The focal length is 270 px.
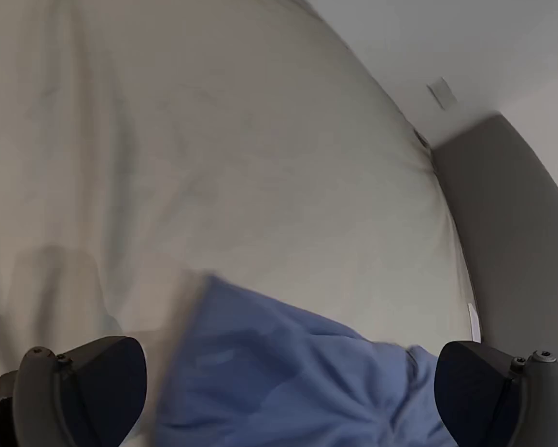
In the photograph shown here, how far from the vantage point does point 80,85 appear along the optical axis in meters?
0.159

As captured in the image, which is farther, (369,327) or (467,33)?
(467,33)

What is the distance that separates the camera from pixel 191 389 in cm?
14.4

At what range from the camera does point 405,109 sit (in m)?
1.294

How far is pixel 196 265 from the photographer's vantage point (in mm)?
186

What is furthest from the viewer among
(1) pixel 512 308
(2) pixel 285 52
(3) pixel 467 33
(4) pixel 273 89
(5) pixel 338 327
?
(3) pixel 467 33

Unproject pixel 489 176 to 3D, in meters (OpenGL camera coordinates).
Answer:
(0.964, 0.204, -1.008)

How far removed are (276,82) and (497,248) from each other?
3.350 feet

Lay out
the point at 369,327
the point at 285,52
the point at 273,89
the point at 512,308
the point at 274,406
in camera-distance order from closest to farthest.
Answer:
the point at 274,406
the point at 369,327
the point at 273,89
the point at 285,52
the point at 512,308

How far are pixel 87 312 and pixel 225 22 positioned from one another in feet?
1.437

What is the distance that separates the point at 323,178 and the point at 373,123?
0.445m

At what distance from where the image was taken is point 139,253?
0.159 m

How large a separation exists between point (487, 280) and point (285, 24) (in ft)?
3.562

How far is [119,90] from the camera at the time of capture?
0.608ft

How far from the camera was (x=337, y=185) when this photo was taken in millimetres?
382

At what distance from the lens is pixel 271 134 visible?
1.038ft

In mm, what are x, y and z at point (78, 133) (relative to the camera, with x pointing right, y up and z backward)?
(-139, 59, -151)

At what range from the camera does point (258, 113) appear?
31.5 cm

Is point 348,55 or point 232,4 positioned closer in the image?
point 232,4

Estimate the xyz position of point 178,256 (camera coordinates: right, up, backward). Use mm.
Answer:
(-68, -23, -178)

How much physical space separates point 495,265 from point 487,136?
0.725 metres

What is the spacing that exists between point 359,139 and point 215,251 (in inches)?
17.71

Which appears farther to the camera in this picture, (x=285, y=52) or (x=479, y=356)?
(x=285, y=52)
